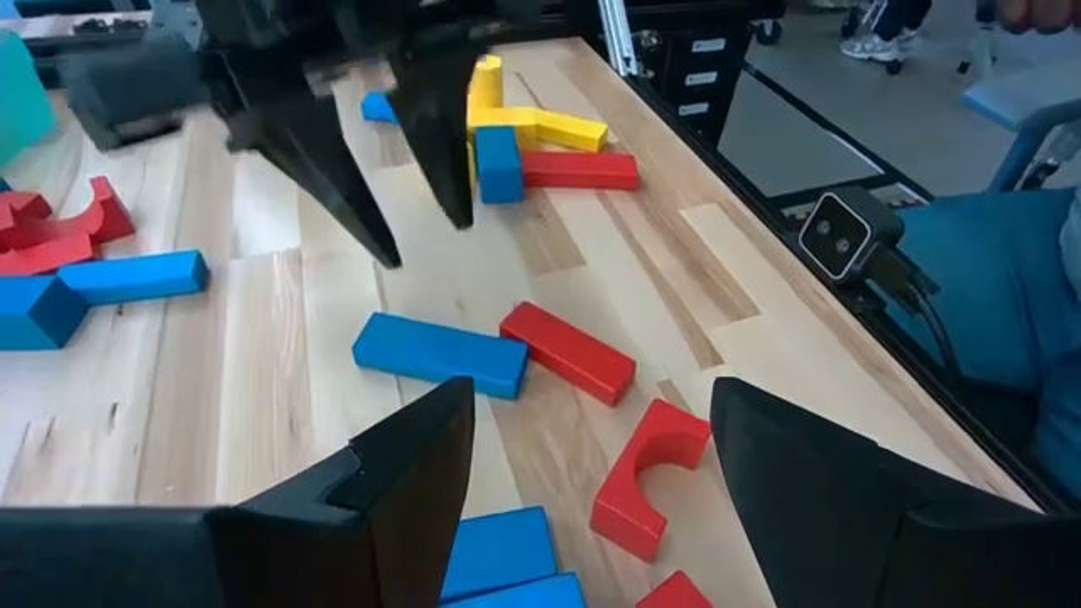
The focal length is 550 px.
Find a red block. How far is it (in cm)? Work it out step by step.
Position in the image: (568, 352)
Opposite edges: (507, 316), (627, 386)
Apparent span = √((627 − 507)² + (386 − 316)²) = 139 px
Physical span ≈ 7.7 cm
Depth = focal length × physical span / apparent span = 550 × 7.7 / 139 = 30.5 cm
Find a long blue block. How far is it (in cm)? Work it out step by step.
Position in the image: (43, 309)
Opposite edges: (43, 277), (43, 348)
Apparent span = 348 − 277 = 71 px
Physical span ≈ 3.8 cm
Depth = focal length × physical span / apparent span = 550 × 3.8 / 71 = 29.4 cm
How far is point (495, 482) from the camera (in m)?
0.256
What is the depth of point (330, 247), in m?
0.365
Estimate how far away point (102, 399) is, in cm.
27.8
